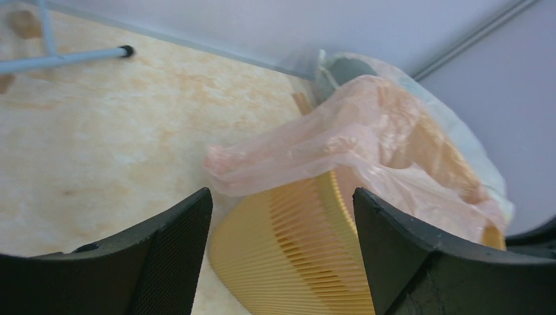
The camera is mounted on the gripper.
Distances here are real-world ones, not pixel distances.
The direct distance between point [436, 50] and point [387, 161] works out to 702 millimeters.
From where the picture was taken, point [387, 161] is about 349 millimeters away.
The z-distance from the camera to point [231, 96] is 597 millimeters.
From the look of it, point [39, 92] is 391 millimeters from the camera.
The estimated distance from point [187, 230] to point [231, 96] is 516 millimeters.
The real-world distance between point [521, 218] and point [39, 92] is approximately 1046 millimeters.
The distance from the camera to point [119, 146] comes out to 422 millimeters.
